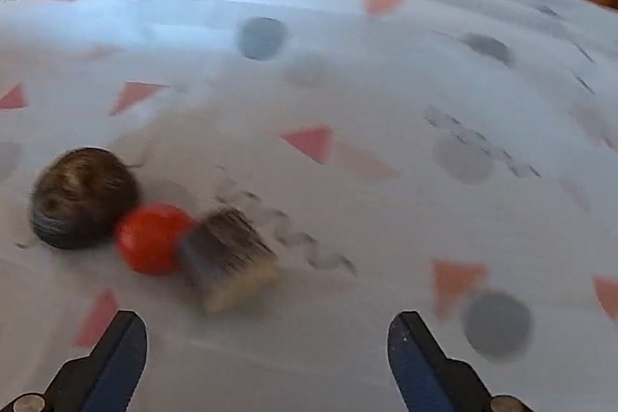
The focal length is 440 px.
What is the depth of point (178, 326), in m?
0.157
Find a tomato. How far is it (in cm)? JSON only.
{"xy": [150, 234], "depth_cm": 15.9}
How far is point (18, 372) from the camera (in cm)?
14.2
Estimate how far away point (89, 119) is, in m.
0.227
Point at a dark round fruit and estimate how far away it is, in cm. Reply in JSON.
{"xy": [82, 194], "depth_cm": 16.8}
